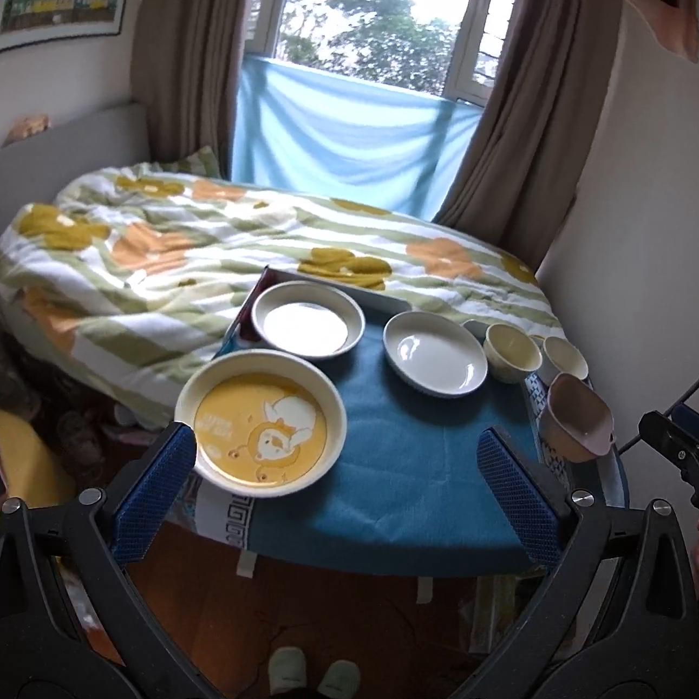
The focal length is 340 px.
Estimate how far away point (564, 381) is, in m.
0.477
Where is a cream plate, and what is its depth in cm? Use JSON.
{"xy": [307, 320], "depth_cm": 53.2}
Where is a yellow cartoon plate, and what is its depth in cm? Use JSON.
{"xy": [260, 422], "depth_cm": 37.9}
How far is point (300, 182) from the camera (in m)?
1.586
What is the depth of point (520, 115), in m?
1.040
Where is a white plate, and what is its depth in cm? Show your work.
Position in the image: (435, 354)
Opposite edges: (383, 329), (485, 380)
Apparent span = √((485 − 383)² + (380 − 329)²) = 114 px
True span ≈ 17.9 cm
Distance from the camera = focal length × true span ÷ apparent span = 340 × 17.9 ÷ 114 = 53.4 cm
